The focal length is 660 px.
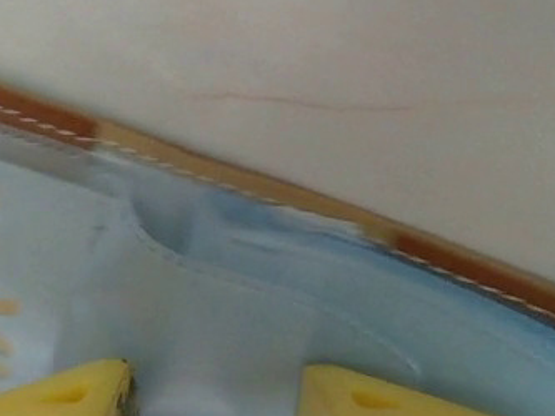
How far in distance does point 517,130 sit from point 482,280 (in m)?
0.02

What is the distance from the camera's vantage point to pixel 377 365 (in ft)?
0.31

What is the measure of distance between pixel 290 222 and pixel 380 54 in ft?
0.08

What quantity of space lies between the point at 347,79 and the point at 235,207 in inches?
0.91

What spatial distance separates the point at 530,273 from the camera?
86 millimetres

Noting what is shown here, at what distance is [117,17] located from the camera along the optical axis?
86 mm

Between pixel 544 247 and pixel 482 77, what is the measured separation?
2.3 cm

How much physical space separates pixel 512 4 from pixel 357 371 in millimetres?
52

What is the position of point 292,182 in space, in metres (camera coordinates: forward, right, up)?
(0.089, 0.002, 0.004)

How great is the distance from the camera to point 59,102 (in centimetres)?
9.3

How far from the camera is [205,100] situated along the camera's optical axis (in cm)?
8.7

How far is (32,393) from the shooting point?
0.256 feet

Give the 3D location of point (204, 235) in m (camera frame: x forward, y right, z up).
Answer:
(0.092, -0.010, -0.004)

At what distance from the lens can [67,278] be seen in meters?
0.10

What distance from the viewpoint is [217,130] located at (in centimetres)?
8.9

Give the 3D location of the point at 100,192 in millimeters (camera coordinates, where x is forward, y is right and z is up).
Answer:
(95, -26, 2)

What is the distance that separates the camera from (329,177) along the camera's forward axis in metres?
0.09

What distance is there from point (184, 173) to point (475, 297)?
1.63 inches
